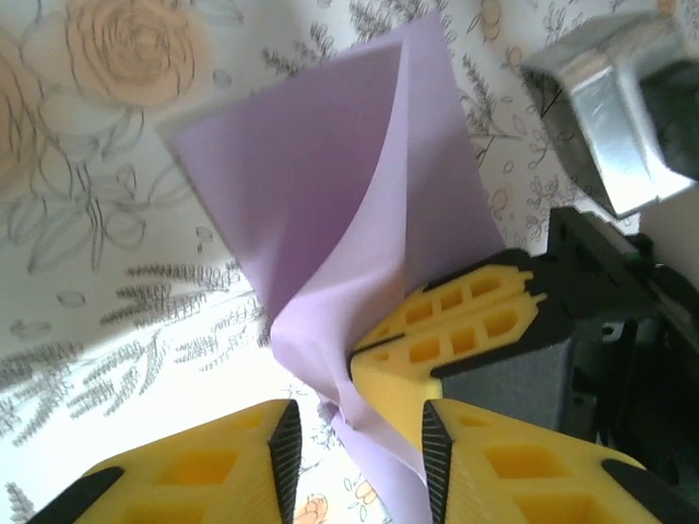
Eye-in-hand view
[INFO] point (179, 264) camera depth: 11.3 centimetres
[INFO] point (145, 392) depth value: 11.6 centimetres
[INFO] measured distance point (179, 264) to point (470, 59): 12.1 centimetres
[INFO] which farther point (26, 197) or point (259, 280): point (259, 280)
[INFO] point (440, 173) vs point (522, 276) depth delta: 2.2 centimetres
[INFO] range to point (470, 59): 15.2 centimetres
